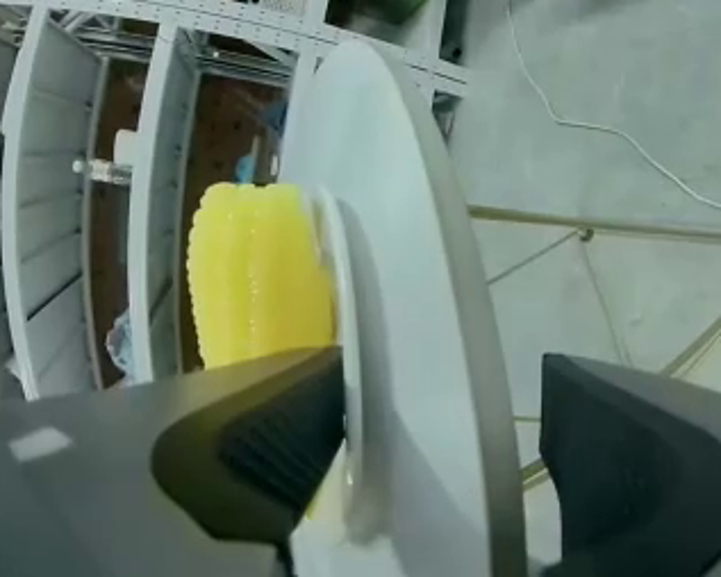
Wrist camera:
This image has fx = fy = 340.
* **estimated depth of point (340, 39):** 0.84m
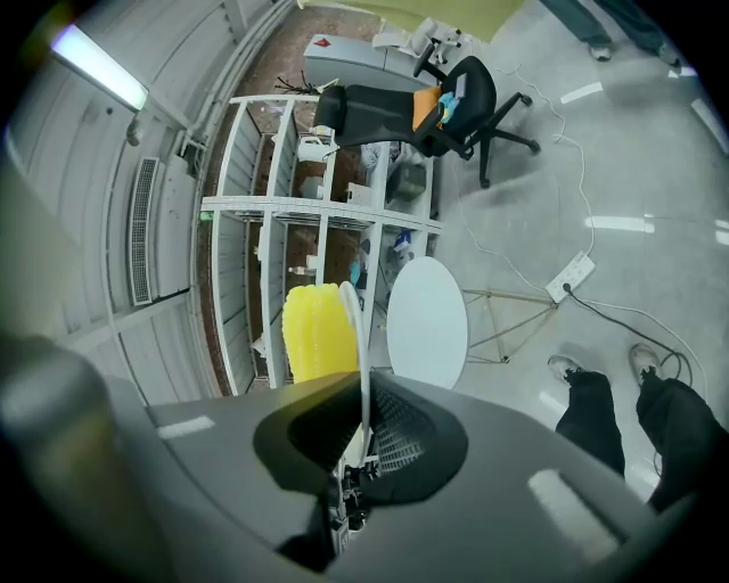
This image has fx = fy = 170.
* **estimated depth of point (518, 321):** 0.68m
